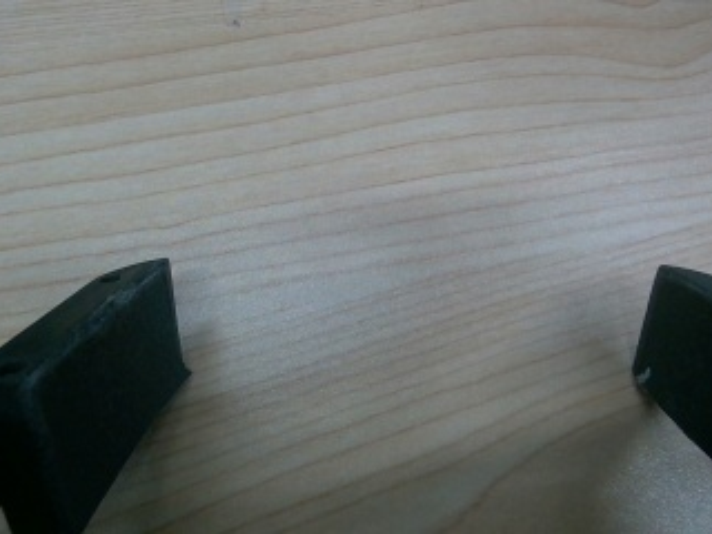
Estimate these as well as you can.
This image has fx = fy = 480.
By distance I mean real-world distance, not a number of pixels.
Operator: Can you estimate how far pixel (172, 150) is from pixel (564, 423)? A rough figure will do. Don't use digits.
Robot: eleven centimetres
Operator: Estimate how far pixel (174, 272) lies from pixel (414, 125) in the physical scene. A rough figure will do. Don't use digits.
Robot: seven centimetres
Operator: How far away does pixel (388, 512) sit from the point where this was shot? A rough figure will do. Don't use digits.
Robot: nine centimetres
